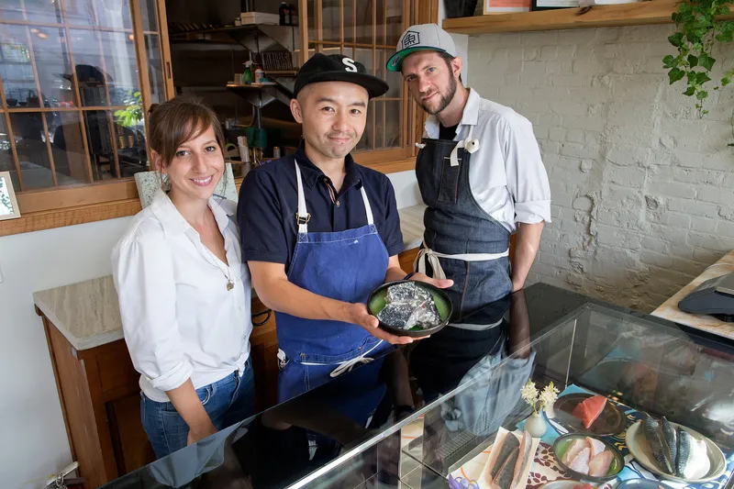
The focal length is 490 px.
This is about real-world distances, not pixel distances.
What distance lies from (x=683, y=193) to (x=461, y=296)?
1586 millimetres

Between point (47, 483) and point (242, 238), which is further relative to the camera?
point (47, 483)

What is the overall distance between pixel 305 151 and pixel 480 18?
2.10 metres

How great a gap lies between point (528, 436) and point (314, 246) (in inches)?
26.1

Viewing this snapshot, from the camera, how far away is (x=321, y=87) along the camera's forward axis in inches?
48.1

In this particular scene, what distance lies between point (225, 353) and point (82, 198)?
3.74 feet

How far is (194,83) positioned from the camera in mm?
5504

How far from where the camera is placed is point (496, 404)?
1111 millimetres

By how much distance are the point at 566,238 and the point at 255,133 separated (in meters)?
2.45

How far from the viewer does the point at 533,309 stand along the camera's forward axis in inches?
56.4

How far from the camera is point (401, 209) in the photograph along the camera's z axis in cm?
322

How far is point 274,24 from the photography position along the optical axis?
12.3ft

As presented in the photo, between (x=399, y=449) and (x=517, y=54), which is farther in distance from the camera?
(x=517, y=54)

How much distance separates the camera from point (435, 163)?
1788 millimetres

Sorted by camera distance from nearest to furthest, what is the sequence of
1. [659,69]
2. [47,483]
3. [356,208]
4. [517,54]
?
[356,208], [47,483], [659,69], [517,54]

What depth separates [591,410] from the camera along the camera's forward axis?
1131mm

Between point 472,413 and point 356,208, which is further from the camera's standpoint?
point 356,208

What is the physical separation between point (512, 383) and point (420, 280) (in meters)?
0.33

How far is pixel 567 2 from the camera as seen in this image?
8.46 feet

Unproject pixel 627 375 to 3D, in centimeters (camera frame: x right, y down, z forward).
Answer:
(65, 33, 123)

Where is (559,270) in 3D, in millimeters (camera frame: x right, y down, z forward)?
(1220, 163, 3141)

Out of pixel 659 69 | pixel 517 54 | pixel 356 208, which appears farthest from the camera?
pixel 517 54

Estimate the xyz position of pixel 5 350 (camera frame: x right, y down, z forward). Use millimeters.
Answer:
(-1306, 384, 1786)
